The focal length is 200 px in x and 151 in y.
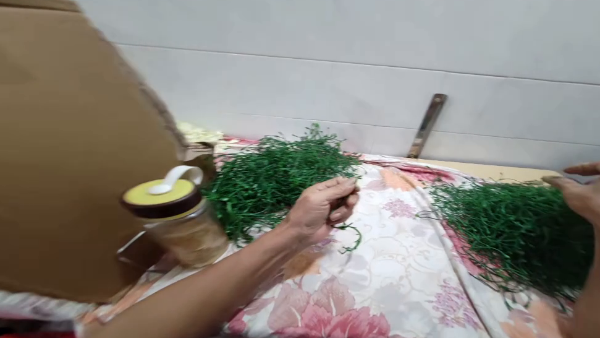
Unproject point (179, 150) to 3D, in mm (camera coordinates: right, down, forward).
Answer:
(-191, -36, 401)

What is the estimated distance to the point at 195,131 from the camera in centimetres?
78.7

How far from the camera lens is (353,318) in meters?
0.231

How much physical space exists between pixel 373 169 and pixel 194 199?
44.8 centimetres

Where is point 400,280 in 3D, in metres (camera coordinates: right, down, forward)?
(0.152, 0.230, 0.262)

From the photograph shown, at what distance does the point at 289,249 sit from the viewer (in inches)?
9.68

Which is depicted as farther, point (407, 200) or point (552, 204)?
point (407, 200)

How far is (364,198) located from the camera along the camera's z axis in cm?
44.8

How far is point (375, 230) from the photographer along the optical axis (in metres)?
0.356

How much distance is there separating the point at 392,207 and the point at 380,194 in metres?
0.056

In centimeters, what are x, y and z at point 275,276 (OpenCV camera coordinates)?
(-3.7, 22.0, 30.9)

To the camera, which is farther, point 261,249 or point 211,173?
point 211,173

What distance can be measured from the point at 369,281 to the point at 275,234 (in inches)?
7.15

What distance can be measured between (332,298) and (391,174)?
16.28 inches

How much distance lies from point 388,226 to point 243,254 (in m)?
0.265

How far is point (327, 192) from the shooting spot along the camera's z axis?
0.836 ft

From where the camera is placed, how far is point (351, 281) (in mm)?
276

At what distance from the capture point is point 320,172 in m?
0.457

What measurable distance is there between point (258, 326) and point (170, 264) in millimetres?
200

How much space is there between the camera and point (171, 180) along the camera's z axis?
27.7cm
